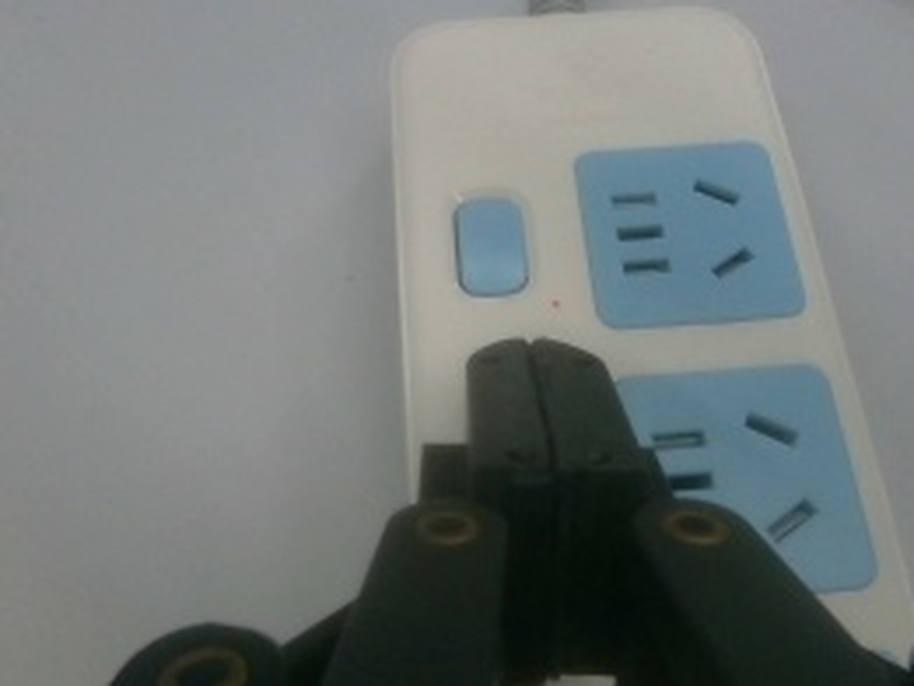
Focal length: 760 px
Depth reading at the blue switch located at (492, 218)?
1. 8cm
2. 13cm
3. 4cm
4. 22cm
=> 2. 13cm
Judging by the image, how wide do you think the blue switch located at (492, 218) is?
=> 1cm.
